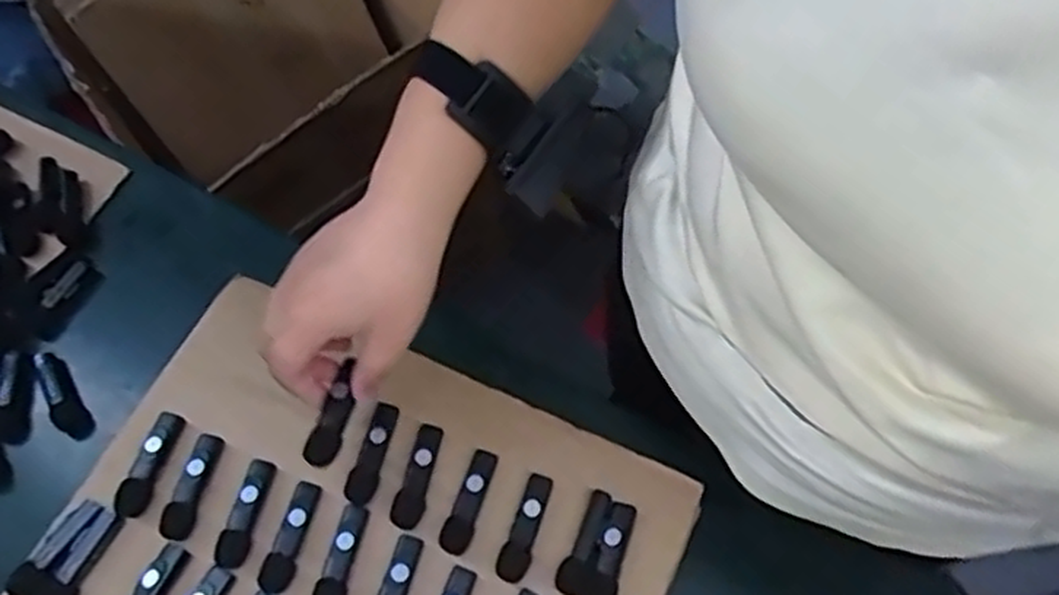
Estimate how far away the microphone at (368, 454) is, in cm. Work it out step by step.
Edges: (391, 405), (353, 504)
Real size parallel to the image plane ≈ 6.6 cm
Size in pixels = √((391 − 353)² + (504 − 405)²) = 106 px
Focal length ≈ 840 px
Distance = focal length × real size ÷ size in pixels = 840 × 6.6 ÷ 106 = 52.3 cm
